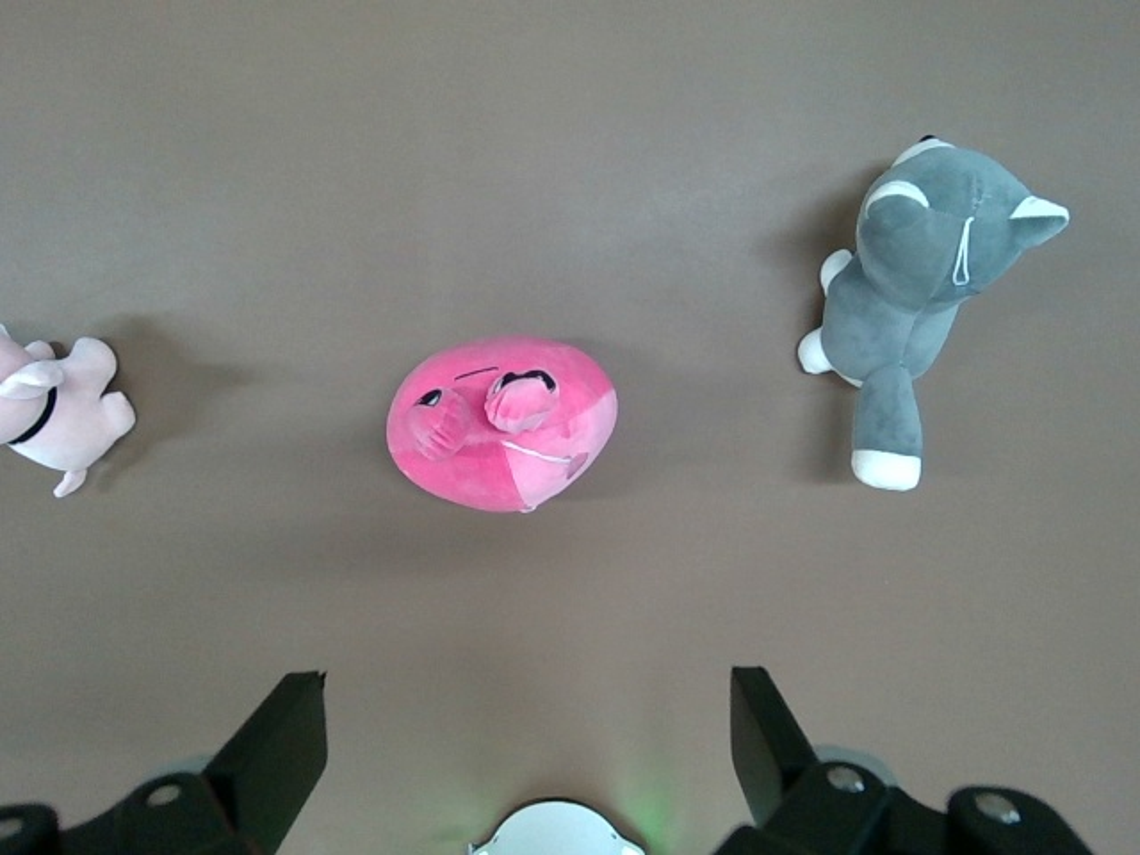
The breadth of the pink toy is about 177 mm.
In camera coordinates, the cat plush at 918,300 has a depth of 516 mm.
For the pink toy versus the puppy plush at 54,415, closer to the camera is the pink toy.
